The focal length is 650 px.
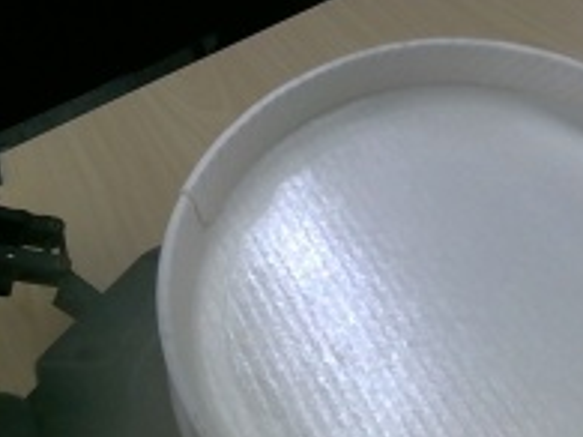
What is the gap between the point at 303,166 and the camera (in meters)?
0.086

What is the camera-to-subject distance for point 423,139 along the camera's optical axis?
0.085 m

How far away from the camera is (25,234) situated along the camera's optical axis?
34.6cm

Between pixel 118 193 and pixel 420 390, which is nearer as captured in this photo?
pixel 420 390

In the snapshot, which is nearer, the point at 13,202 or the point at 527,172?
the point at 527,172

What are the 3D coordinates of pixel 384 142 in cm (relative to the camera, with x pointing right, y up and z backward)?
(1.2, 1.0, -8.6)

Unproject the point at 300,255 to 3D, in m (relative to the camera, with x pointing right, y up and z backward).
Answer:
(0.001, -0.004, -0.078)

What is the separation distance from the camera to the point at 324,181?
84mm

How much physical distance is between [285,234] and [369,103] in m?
0.023

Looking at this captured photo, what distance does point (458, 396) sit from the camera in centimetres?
6.5

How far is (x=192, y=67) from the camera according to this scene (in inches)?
22.72

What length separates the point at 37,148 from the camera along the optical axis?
1.815ft

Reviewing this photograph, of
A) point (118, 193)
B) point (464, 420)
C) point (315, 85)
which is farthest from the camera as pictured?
point (118, 193)

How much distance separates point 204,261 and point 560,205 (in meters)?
0.044

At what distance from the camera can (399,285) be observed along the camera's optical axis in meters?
0.074

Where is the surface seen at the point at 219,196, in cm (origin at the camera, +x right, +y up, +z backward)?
(-0.9, 0.3, -8.3)

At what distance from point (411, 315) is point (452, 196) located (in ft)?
0.056

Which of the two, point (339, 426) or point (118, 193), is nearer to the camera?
point (339, 426)

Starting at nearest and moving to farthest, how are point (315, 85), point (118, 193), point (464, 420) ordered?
point (464, 420) → point (315, 85) → point (118, 193)

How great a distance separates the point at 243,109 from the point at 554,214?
465 mm

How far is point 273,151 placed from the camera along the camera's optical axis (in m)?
0.087

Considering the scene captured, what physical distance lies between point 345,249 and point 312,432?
0.072ft

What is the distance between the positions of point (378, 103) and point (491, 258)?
0.092ft
